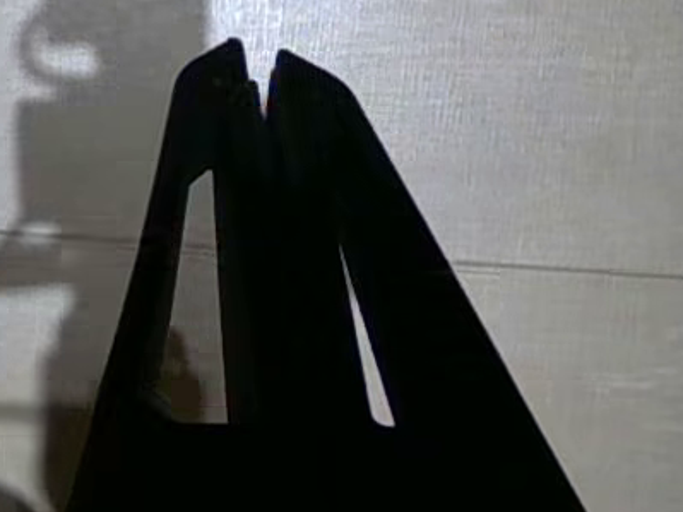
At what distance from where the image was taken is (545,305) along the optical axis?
566mm

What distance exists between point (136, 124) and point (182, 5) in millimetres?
61

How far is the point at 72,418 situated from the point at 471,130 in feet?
0.794

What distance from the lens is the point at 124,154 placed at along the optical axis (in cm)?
52.0

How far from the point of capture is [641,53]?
547 mm

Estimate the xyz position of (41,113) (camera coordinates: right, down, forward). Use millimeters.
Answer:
(-146, -68, 509)

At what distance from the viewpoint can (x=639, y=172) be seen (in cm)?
55.9

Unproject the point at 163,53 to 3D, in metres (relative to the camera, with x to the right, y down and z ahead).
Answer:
(-0.087, -0.097, 0.512)

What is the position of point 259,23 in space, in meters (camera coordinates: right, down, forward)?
(-0.041, -0.111, 0.516)

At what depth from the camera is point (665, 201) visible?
0.564 m

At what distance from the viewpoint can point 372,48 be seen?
1.731 feet

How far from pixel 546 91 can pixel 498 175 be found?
46mm

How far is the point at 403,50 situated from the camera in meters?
0.530

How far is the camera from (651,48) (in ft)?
1.796

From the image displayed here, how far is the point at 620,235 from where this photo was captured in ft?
1.851
